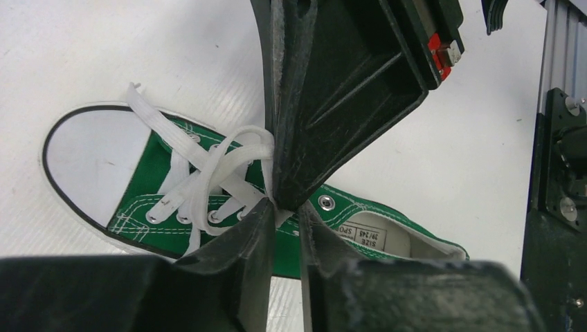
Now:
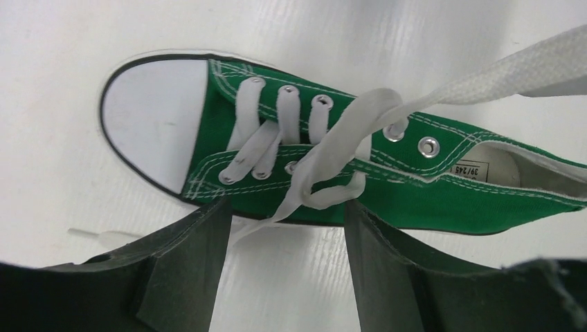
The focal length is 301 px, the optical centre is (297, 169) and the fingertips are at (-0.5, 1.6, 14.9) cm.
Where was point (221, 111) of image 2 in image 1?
[158, 158]
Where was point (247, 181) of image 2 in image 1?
[170, 223]
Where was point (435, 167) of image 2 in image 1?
[331, 220]
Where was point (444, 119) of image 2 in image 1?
[340, 191]
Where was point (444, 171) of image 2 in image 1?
[339, 225]
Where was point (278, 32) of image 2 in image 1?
[228, 104]
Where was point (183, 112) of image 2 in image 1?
[123, 155]
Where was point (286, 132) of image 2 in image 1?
[210, 183]
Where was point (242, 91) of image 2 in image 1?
[179, 144]
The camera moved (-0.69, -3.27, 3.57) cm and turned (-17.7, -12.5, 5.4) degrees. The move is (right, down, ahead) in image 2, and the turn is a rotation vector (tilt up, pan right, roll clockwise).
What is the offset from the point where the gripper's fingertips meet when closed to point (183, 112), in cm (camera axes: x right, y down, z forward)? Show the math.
Match in image 1: (123, 155)
Lens distortion: small
Without the rotation = (123, 155) rotated by (17.7, 12.5, -5.4) degrees = (191, 77)
Parallax in y = 77 - 112 = -35 px
Pixels from centre = 77 - 169 = -92 px
Depth = (focal length * move down - pixels from centre * move ahead) / parallax = (301 * (-3.27) - (-92) * 3.57) / (-35) = (-984.27 - (-328.44)) / (-35) = -655.83 / (-35) = 18.7 cm
Right of the camera = (x - centre x) * depth / focal length = (183 - 297) * 18.7 / 301 = -7.1 cm
Down from the camera = (y - centre y) * depth / focal length = (112 - 169) * 18.7 / 301 = -3.5 cm
Offset = (right, down, depth) - fingertips = (-7.1, -3.5, 18.7) - (-0.5, 1.6, 14.9) = (-6.6, -5.1, 3.8) cm
Between the fingers? no
